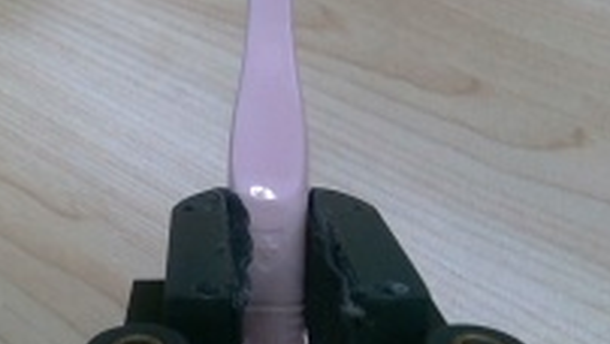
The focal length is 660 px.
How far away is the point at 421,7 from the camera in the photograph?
21.6cm

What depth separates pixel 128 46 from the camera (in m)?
0.21

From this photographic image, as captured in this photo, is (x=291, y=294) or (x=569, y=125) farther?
(x=569, y=125)

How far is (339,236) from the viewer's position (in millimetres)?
86

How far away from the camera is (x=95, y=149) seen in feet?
0.66

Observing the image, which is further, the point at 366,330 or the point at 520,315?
the point at 520,315

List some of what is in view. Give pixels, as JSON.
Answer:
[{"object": "pink toothbrush", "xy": [267, 76]}]

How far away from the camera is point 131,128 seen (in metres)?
0.20

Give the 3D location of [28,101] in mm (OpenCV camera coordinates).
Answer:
(-89, -23, 204)

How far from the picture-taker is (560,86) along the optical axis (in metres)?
0.21

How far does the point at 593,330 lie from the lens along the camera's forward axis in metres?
0.19

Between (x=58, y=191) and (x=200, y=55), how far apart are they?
0.06 m

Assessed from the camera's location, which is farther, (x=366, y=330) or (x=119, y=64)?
(x=119, y=64)

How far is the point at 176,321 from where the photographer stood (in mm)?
71

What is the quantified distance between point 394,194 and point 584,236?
0.05 m

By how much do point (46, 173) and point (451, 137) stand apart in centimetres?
12.4

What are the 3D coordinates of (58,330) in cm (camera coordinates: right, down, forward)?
(-7.3, 4.7, 18.4)

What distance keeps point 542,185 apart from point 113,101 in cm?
13.2
